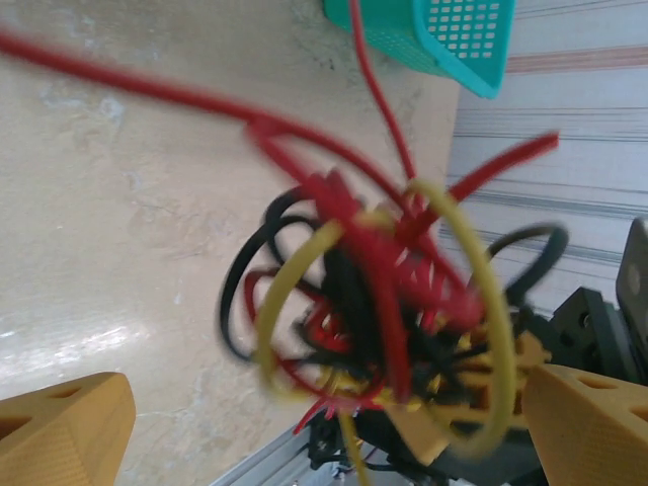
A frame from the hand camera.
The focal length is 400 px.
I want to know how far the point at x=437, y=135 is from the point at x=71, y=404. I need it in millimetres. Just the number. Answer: 615
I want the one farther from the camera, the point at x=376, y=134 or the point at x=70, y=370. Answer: point at x=376, y=134
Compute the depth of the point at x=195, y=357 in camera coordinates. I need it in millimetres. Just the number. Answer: 303
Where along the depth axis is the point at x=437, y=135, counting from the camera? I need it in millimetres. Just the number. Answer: 610
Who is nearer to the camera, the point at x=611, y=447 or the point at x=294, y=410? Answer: point at x=611, y=447
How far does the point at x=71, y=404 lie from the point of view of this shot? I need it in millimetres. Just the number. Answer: 74
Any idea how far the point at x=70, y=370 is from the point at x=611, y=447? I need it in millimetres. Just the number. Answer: 257
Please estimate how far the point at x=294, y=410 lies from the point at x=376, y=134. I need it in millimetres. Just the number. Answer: 324
